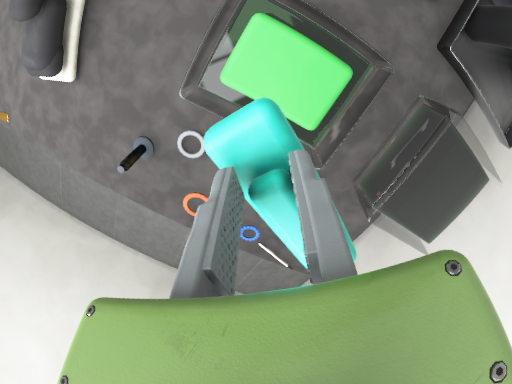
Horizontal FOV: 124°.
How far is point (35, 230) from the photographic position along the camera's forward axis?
1.390 m

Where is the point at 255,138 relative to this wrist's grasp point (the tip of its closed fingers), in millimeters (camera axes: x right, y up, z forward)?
(-6, 13, -16)

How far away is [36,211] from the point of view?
59.01 inches

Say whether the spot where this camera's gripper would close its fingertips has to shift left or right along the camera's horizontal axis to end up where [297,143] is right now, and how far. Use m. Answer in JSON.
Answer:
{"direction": "right", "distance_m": 0.019}

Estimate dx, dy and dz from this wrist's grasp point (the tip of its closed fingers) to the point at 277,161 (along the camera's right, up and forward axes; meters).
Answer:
(0.007, 0.001, -0.006)

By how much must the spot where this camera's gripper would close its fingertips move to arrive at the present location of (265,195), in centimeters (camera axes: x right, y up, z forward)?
(0.0, -1.9, -1.2)

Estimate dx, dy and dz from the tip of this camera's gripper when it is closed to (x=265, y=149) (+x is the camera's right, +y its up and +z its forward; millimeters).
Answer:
(0, 7, -11)

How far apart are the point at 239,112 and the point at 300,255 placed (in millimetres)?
109

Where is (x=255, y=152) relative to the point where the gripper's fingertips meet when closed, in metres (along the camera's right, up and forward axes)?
(-0.006, 0.006, -0.010)

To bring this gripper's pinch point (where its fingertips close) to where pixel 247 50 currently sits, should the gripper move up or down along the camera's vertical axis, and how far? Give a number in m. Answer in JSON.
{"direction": "up", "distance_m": 0.190}

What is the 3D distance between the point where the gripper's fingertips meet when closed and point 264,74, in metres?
0.240

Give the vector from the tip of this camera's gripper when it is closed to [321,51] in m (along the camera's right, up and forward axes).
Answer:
(0.091, 0.190, 0.154)

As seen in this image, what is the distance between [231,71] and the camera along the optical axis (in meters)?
0.324

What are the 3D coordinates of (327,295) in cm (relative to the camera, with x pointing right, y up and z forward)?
(1.4, -2.0, 4.3)

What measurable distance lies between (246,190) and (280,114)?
54 mm

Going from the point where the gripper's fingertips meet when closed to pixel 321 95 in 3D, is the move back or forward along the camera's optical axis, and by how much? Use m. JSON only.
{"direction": "forward", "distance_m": 0.192}

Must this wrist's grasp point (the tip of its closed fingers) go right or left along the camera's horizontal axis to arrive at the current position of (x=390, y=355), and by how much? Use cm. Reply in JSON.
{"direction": "right", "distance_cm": 1.7}

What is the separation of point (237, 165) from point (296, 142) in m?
0.038

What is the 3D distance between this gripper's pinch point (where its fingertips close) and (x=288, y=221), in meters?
0.038

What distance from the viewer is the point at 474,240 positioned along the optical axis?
776mm
